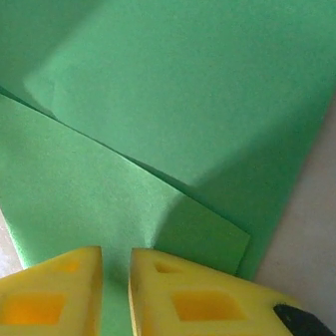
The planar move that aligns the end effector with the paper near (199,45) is fifteen millimetres to the right and fifty-one millimetres up.
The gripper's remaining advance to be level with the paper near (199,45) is eight millimetres.
